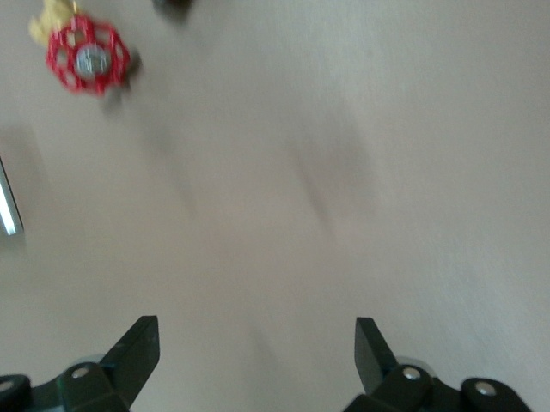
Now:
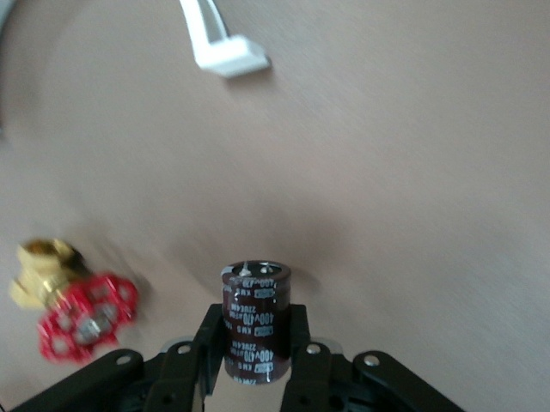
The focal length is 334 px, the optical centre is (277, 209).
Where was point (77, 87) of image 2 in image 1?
out of view
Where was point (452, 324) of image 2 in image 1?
[353, 136]
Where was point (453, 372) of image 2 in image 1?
[343, 174]
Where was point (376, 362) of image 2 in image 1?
on the gripper
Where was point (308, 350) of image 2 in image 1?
on the gripper
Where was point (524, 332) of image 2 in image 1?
[400, 152]
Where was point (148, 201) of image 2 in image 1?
out of view
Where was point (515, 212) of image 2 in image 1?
[421, 57]
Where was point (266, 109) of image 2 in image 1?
out of view
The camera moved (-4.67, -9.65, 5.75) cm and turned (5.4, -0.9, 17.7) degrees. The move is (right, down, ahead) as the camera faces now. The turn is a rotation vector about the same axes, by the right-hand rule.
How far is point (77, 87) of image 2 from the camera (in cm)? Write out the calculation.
Match in image 1: out of view, so can't triangulate
Depth by eye ≈ 18.9 cm
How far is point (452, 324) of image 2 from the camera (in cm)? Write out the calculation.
Match in image 1: (353, 136)
Lens distortion: small
With the camera's turn undone = (353, 136) rotated by (-5.4, 0.9, -17.7) degrees = (336, 148)
Shift in y = 148 − 324 = -176 px
Pixels from centre = 148 − 209 = -61 px
Depth = (focal length × move down − pixels from centre × move ahead) ÷ shift = (334 × (-9.65) − (-61) × 5.75) ÷ (-176) = (-3223.1 − (-350.75)) ÷ (-176) = -2872.35 ÷ (-176) = 16.3 cm
